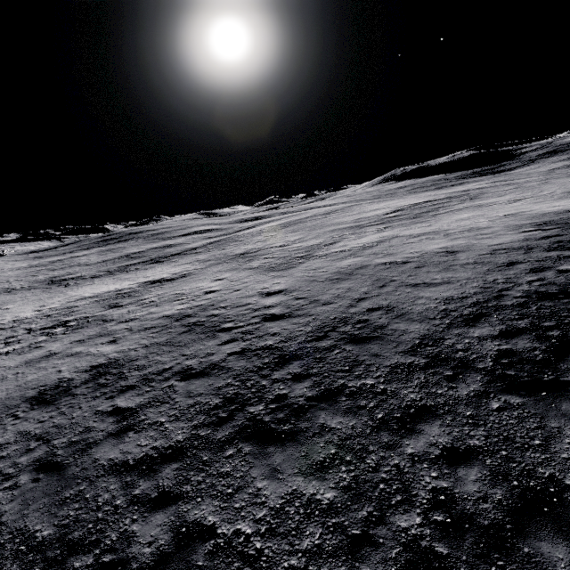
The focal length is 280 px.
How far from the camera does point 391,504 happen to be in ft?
16.0

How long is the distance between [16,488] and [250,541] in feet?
20.9

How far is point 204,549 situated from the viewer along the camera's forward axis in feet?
16.2

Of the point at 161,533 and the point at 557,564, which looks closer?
the point at 557,564

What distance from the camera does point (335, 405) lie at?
23.1 ft

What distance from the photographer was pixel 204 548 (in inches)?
195

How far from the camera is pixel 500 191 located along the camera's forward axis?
30422 millimetres

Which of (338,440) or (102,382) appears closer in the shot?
(338,440)

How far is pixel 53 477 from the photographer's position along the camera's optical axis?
23.0 ft

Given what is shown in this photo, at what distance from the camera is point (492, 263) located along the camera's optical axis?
37.7 feet

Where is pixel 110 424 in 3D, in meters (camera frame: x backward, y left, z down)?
(-8.39, 5.13, 4.10)

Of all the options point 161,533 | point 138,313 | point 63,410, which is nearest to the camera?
point 161,533

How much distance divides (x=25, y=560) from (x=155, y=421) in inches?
127

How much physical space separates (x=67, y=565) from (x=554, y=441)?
29.8 feet

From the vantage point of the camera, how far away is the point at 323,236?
91.0ft

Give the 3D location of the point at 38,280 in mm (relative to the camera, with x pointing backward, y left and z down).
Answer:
(-44062, 38073, -757)

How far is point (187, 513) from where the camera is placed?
5.55 m

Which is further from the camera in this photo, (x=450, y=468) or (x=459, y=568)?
(x=450, y=468)

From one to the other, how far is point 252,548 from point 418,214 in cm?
2836

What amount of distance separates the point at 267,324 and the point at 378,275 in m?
5.82

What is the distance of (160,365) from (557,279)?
14.1 m

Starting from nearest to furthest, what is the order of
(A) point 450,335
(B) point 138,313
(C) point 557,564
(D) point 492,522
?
(C) point 557,564 < (D) point 492,522 < (A) point 450,335 < (B) point 138,313

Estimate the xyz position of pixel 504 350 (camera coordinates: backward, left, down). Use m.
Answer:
(-7.21, -5.55, 1.66)
